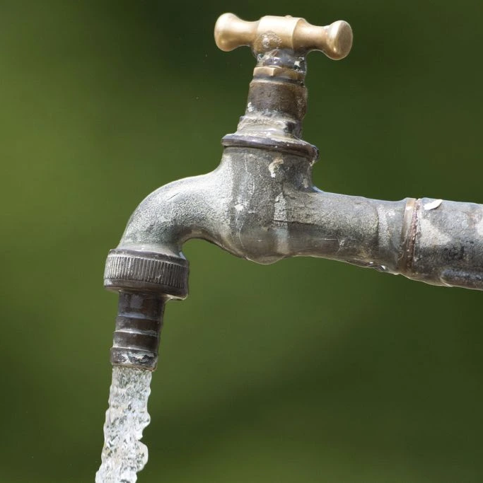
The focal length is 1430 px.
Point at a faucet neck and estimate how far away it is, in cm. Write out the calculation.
Pixel: (275, 106)
Edges: (269, 149), (283, 49)
Size in the image = sqrt((283 - 269)^2 + (149 - 49)^2) = 101 px
Actual size ≈ 3.7 cm
Depth = focal length * actual size / size in the image = 1430 * 3.7 / 101 = 52.4 cm
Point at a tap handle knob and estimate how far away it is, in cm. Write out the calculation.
Pixel: (283, 35)
Edges: (213, 32), (352, 40)
Size in the image = sqrt((352 - 213)^2 + (40 - 32)^2) = 139 px
Actual size ≈ 5.0 cm
Depth = focal length * actual size / size in the image = 1430 * 5.0 / 139 = 51.4 cm
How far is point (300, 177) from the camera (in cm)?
52.2
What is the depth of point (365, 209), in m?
0.510
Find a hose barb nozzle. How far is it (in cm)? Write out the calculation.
Pixel: (143, 301)
Edges: (131, 366), (150, 252)
Size in the image = sqrt((150 - 131)^2 + (366 - 252)^2) = 116 px
Actual size ≈ 4.2 cm
Depth = focal length * actual size / size in the image = 1430 * 4.2 / 116 = 51.8 cm
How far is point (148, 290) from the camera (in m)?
0.515
